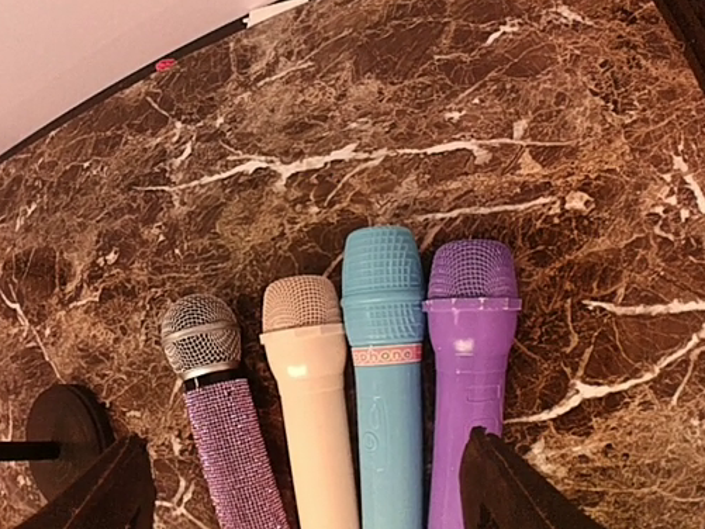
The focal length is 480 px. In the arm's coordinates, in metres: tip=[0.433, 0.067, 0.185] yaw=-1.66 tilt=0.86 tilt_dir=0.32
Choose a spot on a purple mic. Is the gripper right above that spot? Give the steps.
Purple mic: at (470, 306)
Going straight down, the gripper lands at: (432, 411)
Offset right in the image ≈ 0.023 m
Offset up in the image ≈ 0.048 m
Image right, in the arm's axes = (cos(yaw), sin(yaw)) = (cos(-1.66), sin(-1.66)) = (-0.089, -0.996)
Image up, in the arm's axes = (-sin(yaw), cos(yaw)) = (0.996, -0.089)
Move = offset right × image right + offset up × image up = 0.023 × (-0.089, -0.996) + 0.048 × (0.996, -0.089) = (0.046, -0.027) m
Target = tip + move = (0.433, 0.067) + (0.046, -0.027) = (0.479, 0.040) m
Length of the move = √(0.046² + (-0.027)²) = 0.053 m
Lined up (within 0.02 m)? 0.053 ≥ 0.02, so no
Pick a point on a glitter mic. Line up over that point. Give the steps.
Glitter mic: at (201, 336)
Going straight down, the gripper lands at: (432, 411)
Offset right in the image ≈ -0.127 m
Offset up in the image ≈ 0.041 m
Image right, in the arm's axes = (cos(yaw), sin(yaw)) = (cos(-1.66), sin(-1.66)) = (-0.089, -0.996)
Image up, in the arm's axes = (-sin(yaw), cos(yaw)) = (0.996, -0.089)
Move = offset right × image right + offset up × image up = -0.127 × (-0.089, -0.996) + 0.041 × (0.996, -0.089) = (0.052, 0.123) m
Target = tip + move = (0.433, 0.067) + (0.052, 0.123) = (0.485, 0.190) m
Length of the move = √(0.052² + 0.123²) = 0.134 m
Lined up before the move (within 0.02 m)? 0.134 ≥ 0.02, so no
